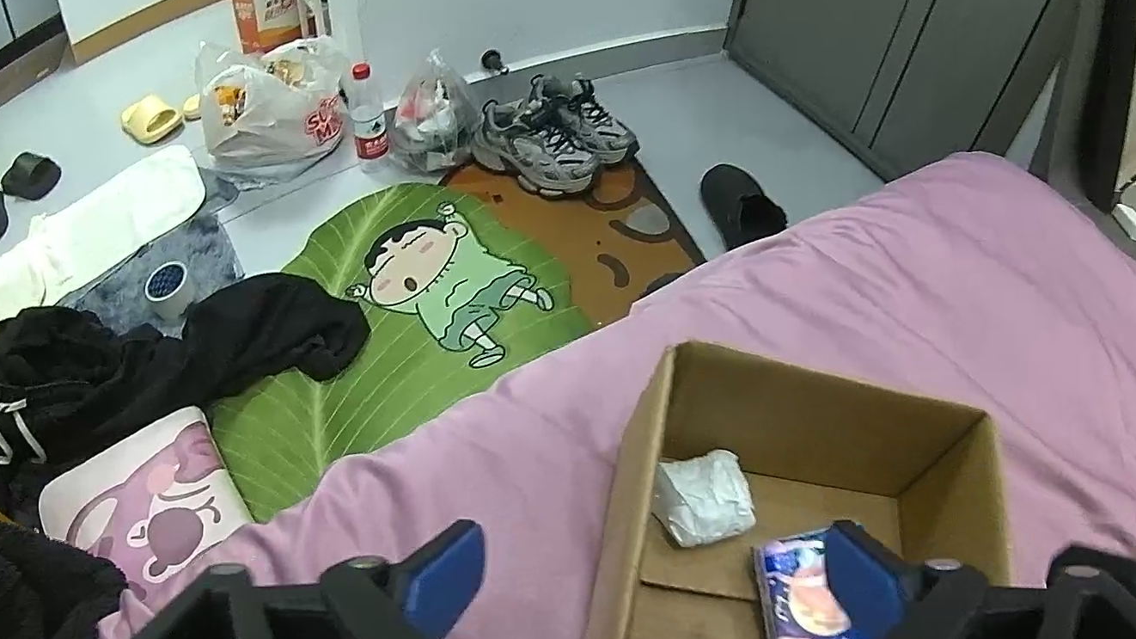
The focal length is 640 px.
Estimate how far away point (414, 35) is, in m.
1.01
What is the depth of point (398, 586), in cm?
10.0
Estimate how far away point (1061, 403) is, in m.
0.39
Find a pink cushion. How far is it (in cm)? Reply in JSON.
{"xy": [149, 501], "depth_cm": 57.7}
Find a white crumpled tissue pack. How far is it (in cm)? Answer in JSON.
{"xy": [705, 497], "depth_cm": 29.0}
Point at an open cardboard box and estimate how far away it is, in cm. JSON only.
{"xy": [956, 484], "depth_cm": 27.8}
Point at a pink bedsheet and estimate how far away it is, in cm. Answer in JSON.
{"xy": [1008, 286], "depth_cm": 44.6}
